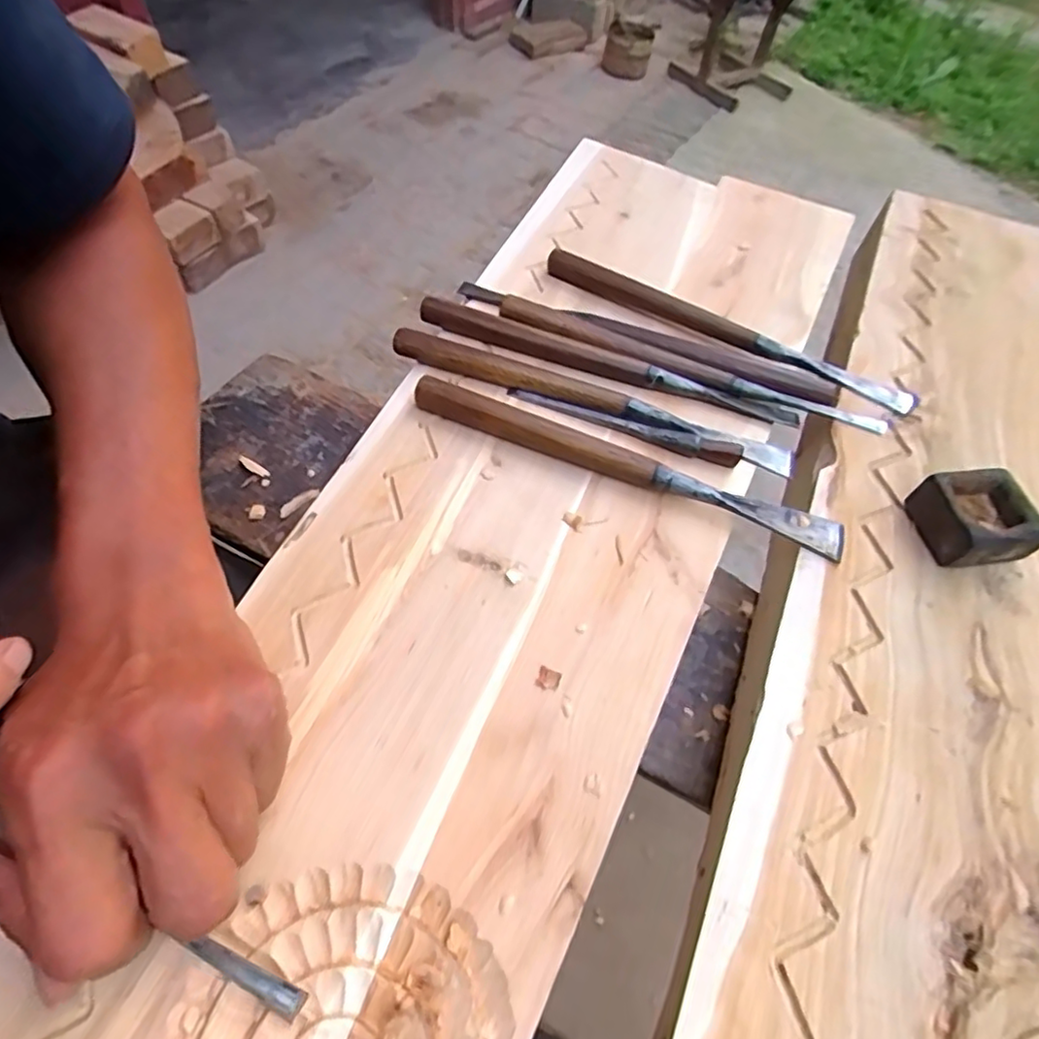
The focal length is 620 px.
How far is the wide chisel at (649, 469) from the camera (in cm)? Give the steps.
Endpoints: (415, 388), (842, 546)
Physical span ≈ 25.6 cm
Apparent span = √((842 − 415)² + (546 − 388)²) = 455 px
Depth = focal length × physical span ÷ apparent span = 620 × 25.6 ÷ 455 = 34.9 cm
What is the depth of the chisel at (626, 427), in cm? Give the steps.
Endpoints: (510, 394), (741, 453)
Physical span ≈ 14.5 cm
Apparent span = √((741 − 510)² + (453 − 394)²) = 238 px
Depth = focal length × physical span ÷ apparent span = 620 × 14.5 ÷ 238 = 37.8 cm
